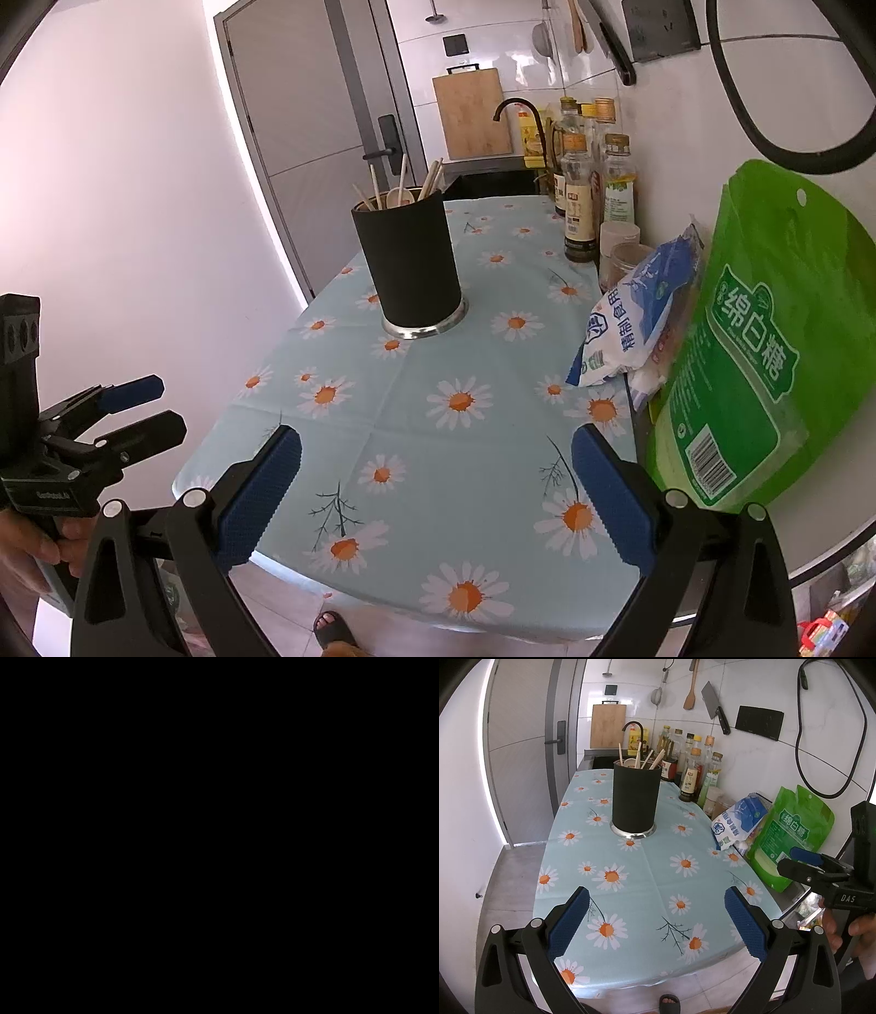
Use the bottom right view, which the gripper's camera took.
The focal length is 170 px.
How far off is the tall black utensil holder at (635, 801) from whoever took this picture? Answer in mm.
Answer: 344 mm.
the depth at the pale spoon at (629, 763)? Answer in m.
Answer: 0.37 m.
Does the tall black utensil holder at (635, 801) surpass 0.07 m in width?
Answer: Yes.
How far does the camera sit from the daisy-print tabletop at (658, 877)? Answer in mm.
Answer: 315 mm.
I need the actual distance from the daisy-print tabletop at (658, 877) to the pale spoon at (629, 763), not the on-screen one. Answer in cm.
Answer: 27 cm.
